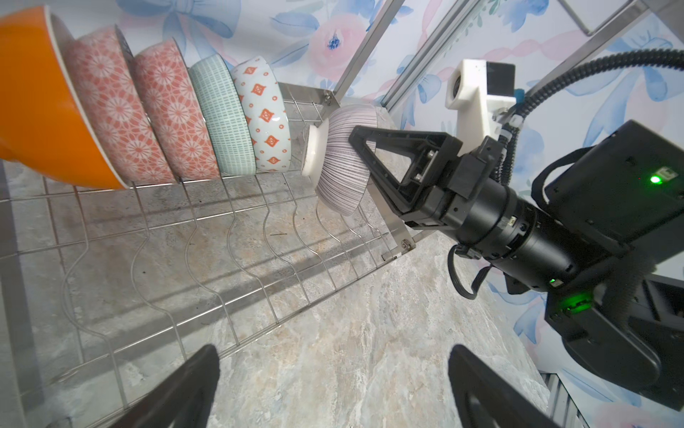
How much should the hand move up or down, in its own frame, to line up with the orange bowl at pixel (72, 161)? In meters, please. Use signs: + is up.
0.049
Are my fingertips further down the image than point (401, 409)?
No.
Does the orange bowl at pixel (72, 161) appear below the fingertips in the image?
No.
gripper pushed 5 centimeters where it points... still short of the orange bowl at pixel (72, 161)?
Yes.
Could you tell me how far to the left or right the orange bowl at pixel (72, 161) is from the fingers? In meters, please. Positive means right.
-0.171
